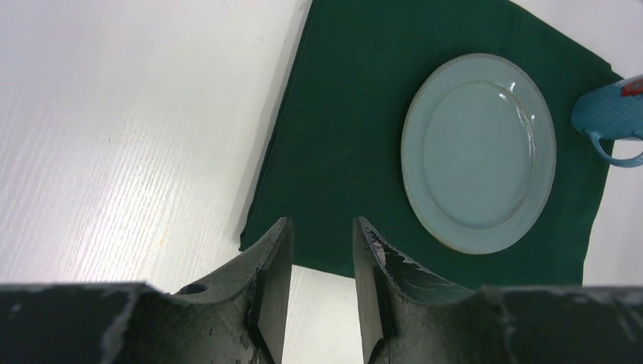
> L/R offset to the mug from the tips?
339 mm to the right.
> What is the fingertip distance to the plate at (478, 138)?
291 mm.
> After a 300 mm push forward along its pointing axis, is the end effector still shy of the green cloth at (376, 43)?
No.
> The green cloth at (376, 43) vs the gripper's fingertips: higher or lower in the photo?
Higher.
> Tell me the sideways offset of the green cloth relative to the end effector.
54 mm to the right.
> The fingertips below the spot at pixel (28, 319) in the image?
No.
